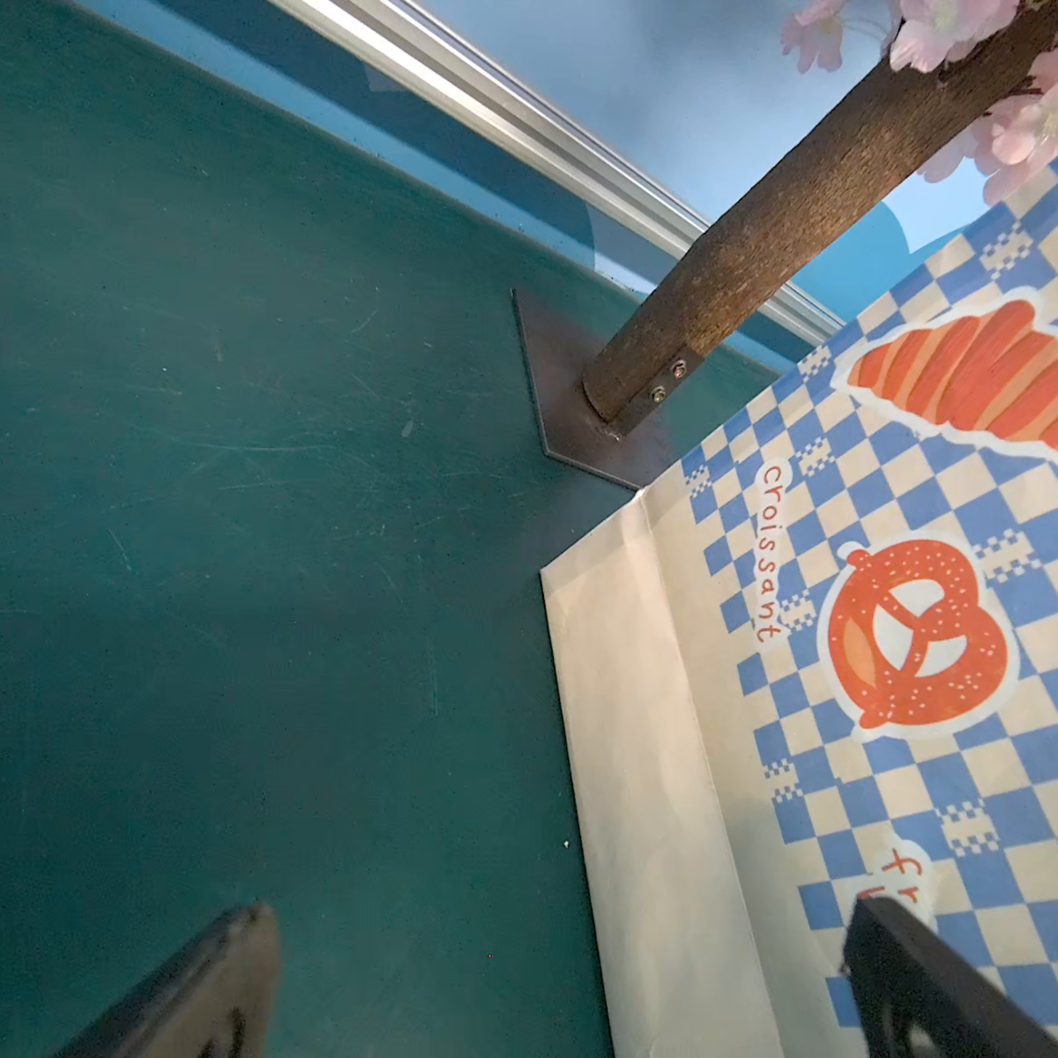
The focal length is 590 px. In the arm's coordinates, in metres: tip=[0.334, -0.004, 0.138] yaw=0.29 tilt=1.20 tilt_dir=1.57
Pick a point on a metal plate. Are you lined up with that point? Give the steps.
Metal plate: pixel (562, 346)
Where the gripper would land, going straight down: (313, 957)
Error right in the image ≈ 0.086 m
Error up in the image ≈ 0.346 m
Image right, in the arm's axes = (cos(yaw), sin(yaw)) = (cos(0.29), sin(0.29)) = (0.958, 0.286)
Image up, in the arm's axes = (-sin(yaw), cos(yaw)) = (-0.286, 0.958)
Move = error right * image right + error up * image up = 0.086 * (0.958, 0.286) + 0.346 * (-0.286, 0.958) = (-0.017, 0.356) m
Goal = tip + move = (0.334, -0.004) + (-0.017, 0.356) = (0.317, 0.352) m
Distance to move = sqrt((-0.017)^2 + 0.356^2) = 0.356 m
Lined up (within 0.02 m)? 0.356 >= 0.02, so no
